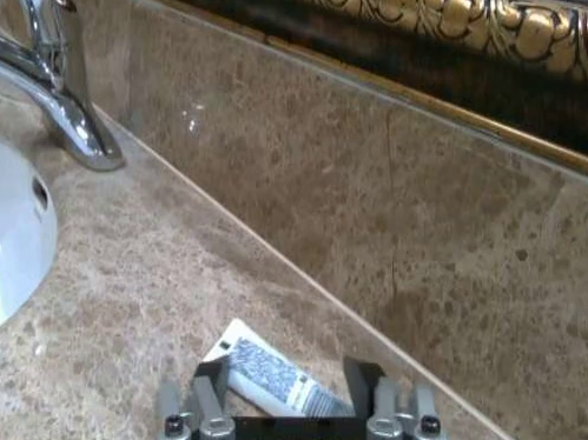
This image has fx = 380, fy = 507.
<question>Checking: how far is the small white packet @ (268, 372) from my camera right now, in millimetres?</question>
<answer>226</answer>
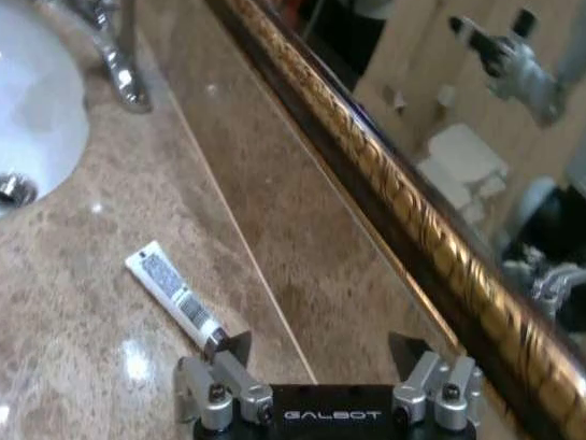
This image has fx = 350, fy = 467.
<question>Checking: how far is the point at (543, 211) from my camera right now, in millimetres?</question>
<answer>913</answer>
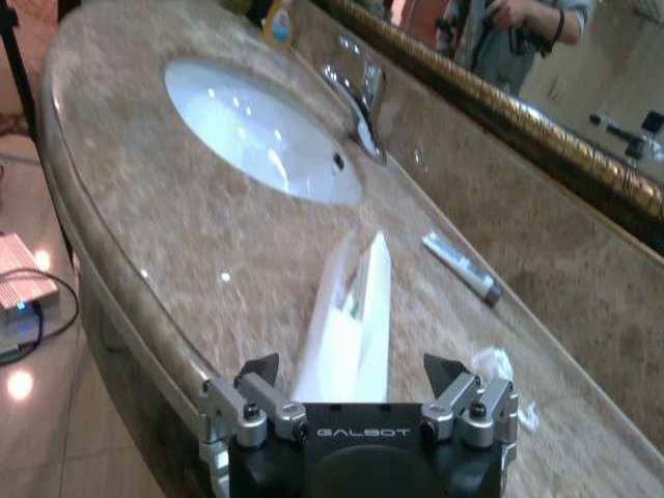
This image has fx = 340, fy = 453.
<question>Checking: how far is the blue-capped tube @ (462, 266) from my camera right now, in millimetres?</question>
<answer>456</answer>
